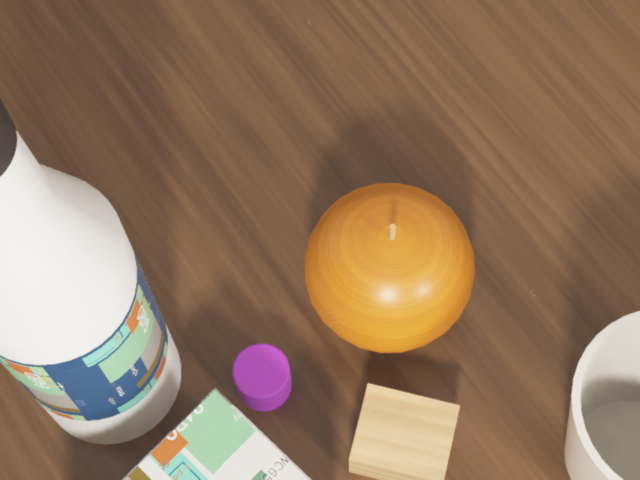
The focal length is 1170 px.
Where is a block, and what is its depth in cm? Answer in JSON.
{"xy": [402, 436], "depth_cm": 46.7}
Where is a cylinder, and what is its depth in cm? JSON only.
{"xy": [262, 377], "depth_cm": 48.1}
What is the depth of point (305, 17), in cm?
57.5
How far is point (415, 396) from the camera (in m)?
0.47
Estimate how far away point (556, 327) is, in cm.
51.0
